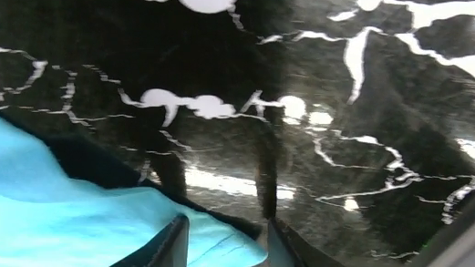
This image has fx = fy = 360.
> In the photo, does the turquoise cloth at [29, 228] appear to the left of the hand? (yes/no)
Yes.
